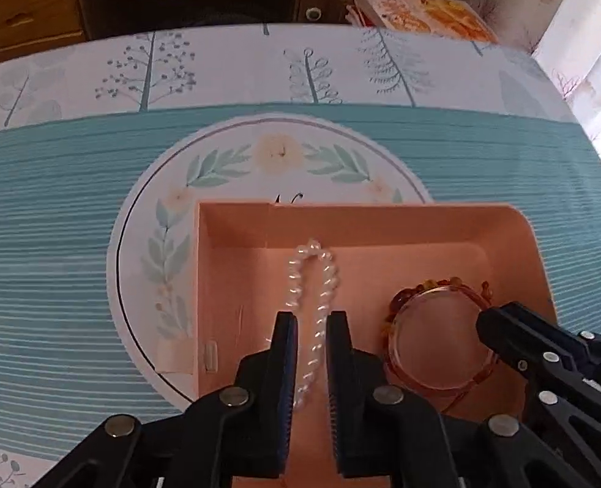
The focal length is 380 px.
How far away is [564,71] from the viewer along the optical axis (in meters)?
0.454

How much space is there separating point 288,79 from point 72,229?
191 mm

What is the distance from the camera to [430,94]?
0.944ft

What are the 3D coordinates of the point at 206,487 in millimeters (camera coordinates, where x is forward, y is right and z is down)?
(51, -16, 40)

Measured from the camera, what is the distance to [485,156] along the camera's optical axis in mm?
264

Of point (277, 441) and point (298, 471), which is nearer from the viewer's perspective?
point (277, 441)

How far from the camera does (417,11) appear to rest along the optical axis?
53.5 centimetres

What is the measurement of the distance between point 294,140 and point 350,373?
19.0 centimetres

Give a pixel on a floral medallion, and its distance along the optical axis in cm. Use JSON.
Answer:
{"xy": [164, 254], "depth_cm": 20.3}

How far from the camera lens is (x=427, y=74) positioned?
299 mm

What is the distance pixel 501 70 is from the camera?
326 mm

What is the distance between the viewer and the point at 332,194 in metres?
0.232

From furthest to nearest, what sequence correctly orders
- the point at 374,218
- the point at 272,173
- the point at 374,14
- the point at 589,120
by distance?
the point at 374,14 > the point at 589,120 > the point at 272,173 > the point at 374,218

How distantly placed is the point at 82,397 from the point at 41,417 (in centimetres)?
3.1

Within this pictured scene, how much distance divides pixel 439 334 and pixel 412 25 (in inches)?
20.40

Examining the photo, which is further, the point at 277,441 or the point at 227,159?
the point at 227,159

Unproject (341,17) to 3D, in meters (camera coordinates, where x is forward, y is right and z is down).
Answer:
(0.745, 0.090, -0.517)

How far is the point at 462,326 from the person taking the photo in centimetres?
19.4

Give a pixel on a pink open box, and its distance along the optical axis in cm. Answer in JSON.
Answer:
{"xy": [458, 218], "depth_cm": 19.5}

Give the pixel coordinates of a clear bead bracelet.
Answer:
(308, 276)
